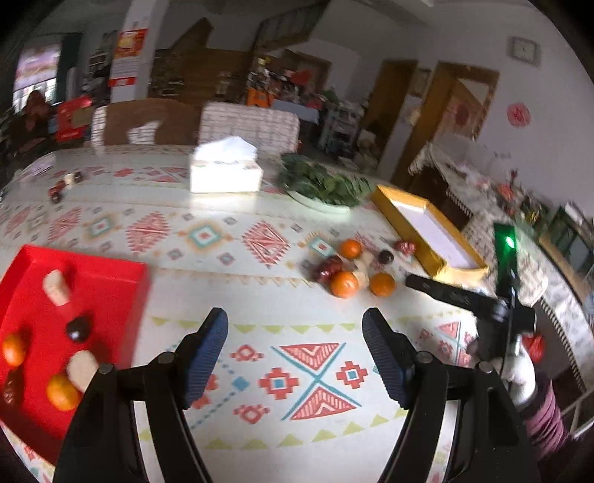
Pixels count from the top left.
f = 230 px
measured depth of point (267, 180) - 50 cm
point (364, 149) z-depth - 325 cm
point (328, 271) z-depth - 28 cm
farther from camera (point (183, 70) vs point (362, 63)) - point (362, 63)
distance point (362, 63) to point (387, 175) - 263 cm
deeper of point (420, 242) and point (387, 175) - point (387, 175)
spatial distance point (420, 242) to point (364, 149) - 337 cm
